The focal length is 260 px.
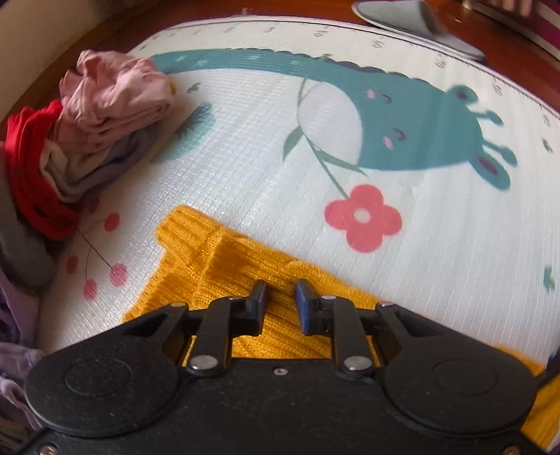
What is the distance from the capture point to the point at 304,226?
0.701 ft

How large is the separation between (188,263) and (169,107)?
0.213 metres

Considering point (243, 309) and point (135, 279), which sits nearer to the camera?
point (243, 309)

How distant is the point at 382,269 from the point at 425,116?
18.1cm

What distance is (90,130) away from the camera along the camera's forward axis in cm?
22.2

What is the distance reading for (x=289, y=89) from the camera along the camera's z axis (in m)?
0.286

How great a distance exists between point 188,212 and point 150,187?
9.6 centimetres

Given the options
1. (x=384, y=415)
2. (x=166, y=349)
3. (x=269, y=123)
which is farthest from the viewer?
(x=269, y=123)

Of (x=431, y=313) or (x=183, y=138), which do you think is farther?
(x=183, y=138)

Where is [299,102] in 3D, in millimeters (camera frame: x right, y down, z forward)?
(20, -147, 275)

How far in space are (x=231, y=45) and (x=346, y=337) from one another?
0.483 metres

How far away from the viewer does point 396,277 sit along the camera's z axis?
182 mm

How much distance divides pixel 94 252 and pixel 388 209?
303mm

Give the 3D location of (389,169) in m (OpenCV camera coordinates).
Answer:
(0.099, -0.055, 0.219)

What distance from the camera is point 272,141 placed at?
25.7 cm

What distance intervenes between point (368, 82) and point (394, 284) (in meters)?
0.244

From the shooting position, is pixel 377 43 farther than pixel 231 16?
No

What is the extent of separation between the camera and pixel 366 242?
0.645ft

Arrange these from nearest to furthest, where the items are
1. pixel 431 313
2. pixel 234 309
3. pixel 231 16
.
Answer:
pixel 234 309, pixel 431 313, pixel 231 16

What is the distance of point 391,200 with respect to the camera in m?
0.208

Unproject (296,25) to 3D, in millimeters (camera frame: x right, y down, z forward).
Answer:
(27, -381, 375)

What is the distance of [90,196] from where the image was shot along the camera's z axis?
27.1cm

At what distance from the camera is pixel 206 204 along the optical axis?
0.237 metres
